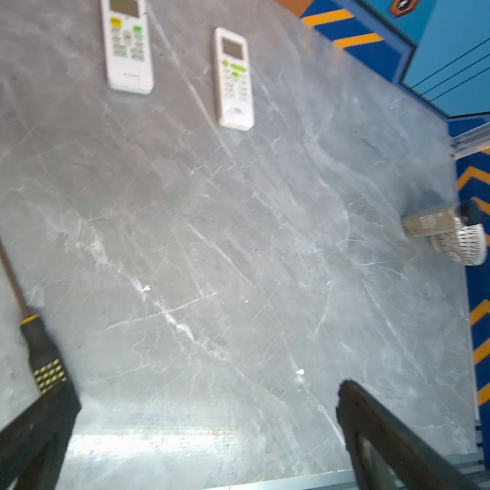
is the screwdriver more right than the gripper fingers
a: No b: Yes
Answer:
a
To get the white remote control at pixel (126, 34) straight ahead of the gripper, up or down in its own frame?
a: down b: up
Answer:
b
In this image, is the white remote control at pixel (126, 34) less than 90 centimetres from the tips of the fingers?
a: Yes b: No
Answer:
a
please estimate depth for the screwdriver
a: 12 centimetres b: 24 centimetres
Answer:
b
